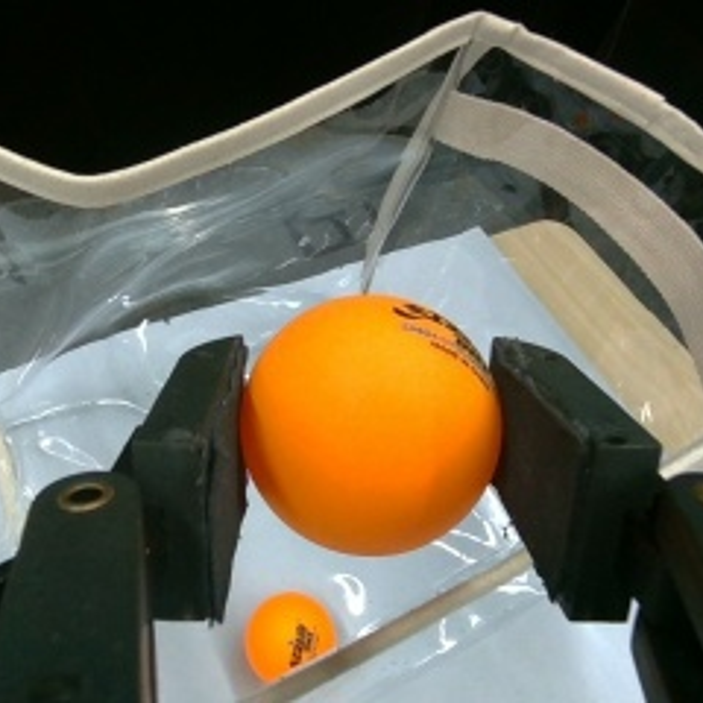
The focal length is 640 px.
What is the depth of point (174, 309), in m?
0.377
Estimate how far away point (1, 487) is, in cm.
32.4
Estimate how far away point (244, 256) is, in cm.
31.9
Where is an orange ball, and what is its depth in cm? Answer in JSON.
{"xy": [370, 420], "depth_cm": 7.7}
